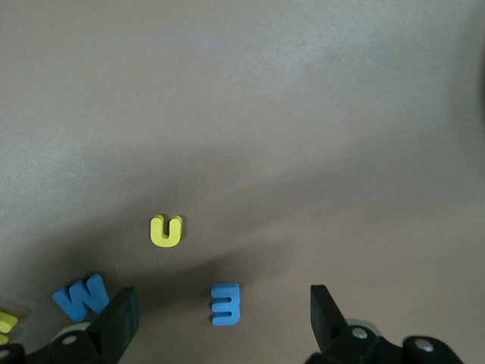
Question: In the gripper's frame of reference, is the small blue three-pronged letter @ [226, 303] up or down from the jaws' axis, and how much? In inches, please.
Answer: down 2

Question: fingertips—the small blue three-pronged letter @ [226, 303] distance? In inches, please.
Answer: 4

